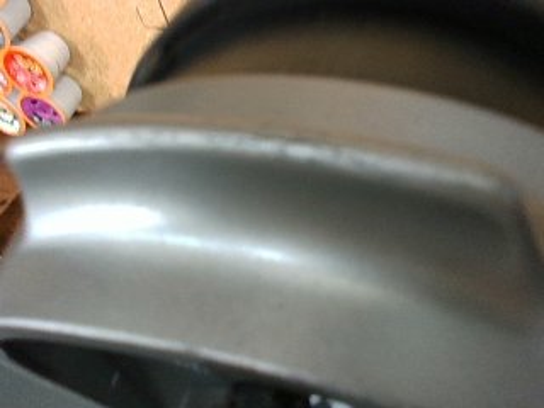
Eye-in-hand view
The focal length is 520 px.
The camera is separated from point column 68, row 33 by 18.7in.
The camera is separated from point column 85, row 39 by 18.7in.
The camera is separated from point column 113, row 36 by 18.2in.
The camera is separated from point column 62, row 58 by 18.8in.
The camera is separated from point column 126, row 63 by 18.9in.
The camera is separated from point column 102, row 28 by 18.1in.
